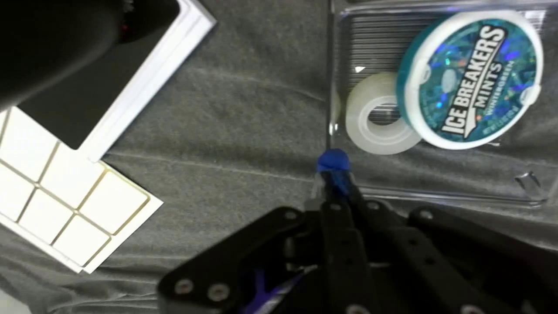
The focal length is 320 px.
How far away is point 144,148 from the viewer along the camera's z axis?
304 millimetres

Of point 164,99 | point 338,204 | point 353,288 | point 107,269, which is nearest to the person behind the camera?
point 353,288

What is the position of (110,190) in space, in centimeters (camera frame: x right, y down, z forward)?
(-18.3, 3.5, 34.7)

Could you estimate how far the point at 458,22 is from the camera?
17.8cm

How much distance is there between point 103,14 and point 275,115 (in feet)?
0.433

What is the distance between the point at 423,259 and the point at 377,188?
19.0 cm

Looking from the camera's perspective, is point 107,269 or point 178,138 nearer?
point 178,138

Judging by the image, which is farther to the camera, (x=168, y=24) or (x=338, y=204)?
(x=168, y=24)

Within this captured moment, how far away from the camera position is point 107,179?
339 millimetres

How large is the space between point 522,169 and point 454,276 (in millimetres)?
211

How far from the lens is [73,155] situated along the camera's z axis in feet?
1.074

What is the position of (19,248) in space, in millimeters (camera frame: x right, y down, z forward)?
(-367, 127, 453)

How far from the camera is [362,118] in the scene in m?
0.234

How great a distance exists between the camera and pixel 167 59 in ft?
0.781

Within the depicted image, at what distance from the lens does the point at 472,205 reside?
265mm

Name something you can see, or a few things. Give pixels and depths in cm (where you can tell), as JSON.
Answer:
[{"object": "clear bin", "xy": [449, 197]}, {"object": "round mint tub", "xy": [475, 83], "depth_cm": 18.9}]

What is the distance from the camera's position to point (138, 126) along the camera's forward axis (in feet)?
0.956

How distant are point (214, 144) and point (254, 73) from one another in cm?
7.9
